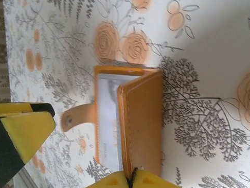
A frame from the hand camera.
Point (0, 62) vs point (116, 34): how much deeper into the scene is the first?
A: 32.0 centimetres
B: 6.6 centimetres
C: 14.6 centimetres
A
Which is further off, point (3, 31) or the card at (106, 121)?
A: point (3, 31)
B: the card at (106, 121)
A
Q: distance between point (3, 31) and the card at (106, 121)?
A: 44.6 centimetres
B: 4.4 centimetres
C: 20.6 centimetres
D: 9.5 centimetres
A
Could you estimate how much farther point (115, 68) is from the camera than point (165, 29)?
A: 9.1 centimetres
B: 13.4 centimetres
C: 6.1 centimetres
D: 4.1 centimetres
D
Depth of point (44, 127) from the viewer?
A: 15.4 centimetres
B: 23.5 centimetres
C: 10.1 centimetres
A
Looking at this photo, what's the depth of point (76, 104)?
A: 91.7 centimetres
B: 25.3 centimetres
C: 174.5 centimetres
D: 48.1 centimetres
B
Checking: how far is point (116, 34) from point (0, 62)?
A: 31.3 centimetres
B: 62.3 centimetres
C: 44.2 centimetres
C
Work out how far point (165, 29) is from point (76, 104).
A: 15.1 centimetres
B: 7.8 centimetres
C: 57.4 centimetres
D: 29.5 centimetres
A
